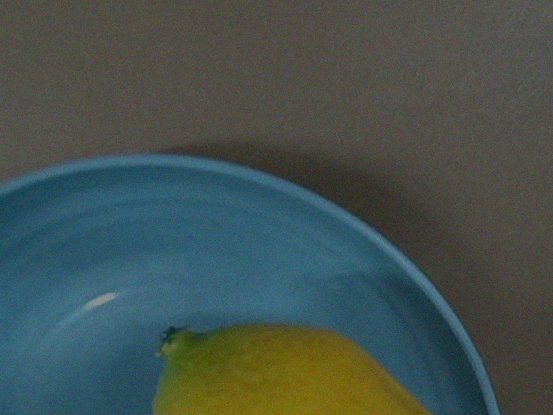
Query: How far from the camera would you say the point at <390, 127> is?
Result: 193 mm
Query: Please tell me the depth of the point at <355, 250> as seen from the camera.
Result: 177 mm
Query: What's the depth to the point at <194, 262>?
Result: 196 mm
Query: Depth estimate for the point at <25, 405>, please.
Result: 208 mm
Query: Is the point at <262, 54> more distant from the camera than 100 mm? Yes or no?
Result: yes
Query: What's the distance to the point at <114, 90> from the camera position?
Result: 202 mm
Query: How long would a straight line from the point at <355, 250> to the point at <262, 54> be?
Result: 65 mm
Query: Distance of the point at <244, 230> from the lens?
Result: 187 mm
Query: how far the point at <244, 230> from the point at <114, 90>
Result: 58 mm
